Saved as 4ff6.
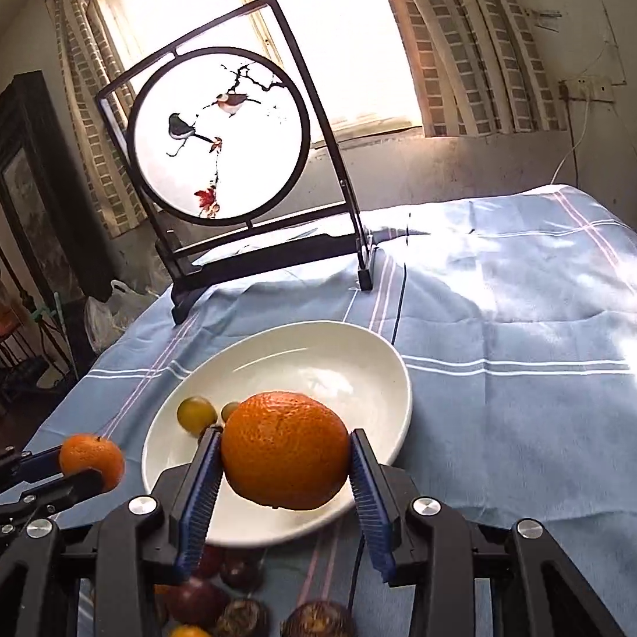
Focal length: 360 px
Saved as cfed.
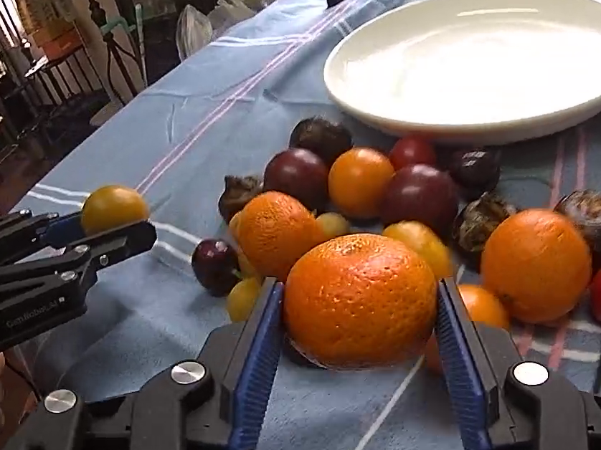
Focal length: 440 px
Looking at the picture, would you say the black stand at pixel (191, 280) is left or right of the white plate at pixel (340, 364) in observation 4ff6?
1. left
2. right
1
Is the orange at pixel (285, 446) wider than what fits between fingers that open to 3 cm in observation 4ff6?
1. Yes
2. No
1
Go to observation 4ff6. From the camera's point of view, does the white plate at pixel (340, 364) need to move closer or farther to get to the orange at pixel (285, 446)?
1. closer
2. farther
1
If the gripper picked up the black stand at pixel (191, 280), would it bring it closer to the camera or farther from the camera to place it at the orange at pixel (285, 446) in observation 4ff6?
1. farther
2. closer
2
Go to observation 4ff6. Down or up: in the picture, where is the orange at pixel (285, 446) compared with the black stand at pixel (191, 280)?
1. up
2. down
2
